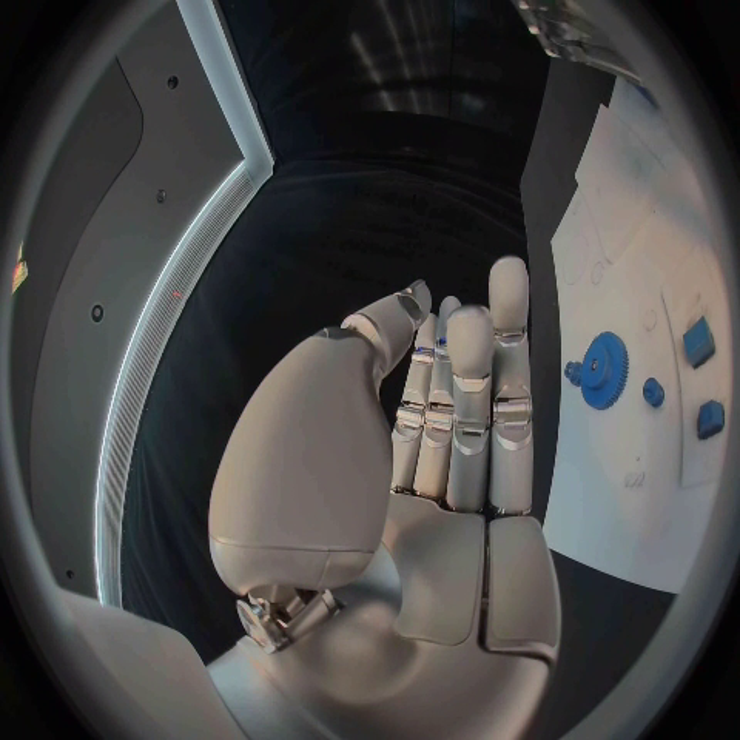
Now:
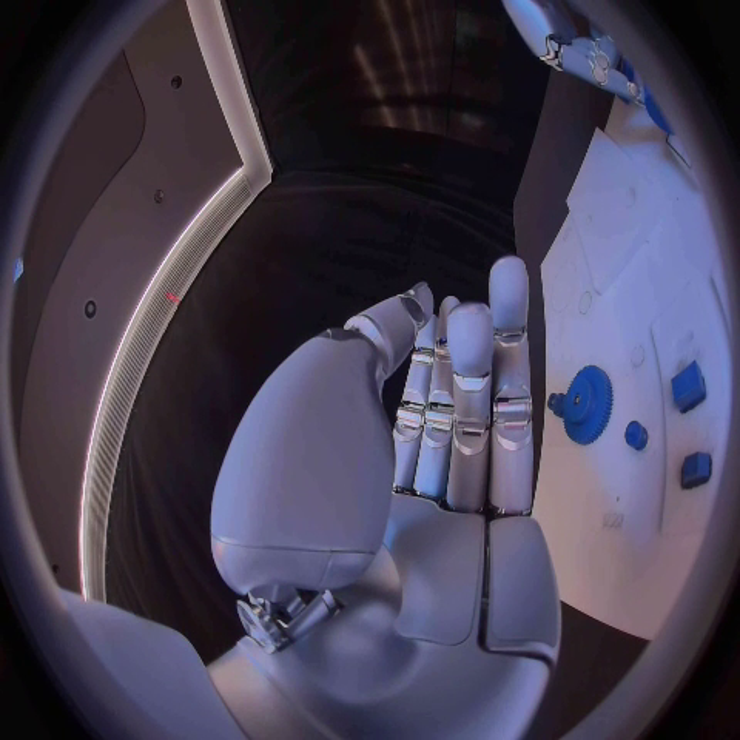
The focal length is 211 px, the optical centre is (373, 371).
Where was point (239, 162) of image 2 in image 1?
[240, 156]
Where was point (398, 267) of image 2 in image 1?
[406, 250]
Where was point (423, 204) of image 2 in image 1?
[427, 187]
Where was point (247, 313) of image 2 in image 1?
[255, 305]
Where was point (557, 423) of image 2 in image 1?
[574, 391]
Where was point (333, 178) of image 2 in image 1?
[336, 166]
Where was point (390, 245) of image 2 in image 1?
[397, 229]
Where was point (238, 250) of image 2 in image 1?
[243, 243]
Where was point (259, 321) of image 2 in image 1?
[268, 311]
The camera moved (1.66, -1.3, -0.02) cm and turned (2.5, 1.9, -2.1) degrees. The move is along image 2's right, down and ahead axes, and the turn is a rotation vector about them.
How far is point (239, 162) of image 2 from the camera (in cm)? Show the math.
Match in image 1: (240, 156)
Lens distortion: too large to triangulate
Depth: about 93.5 cm
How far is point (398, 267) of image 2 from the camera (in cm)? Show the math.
Match in image 1: (406, 250)
Lens distortion: too large to triangulate
Depth: about 77.9 cm
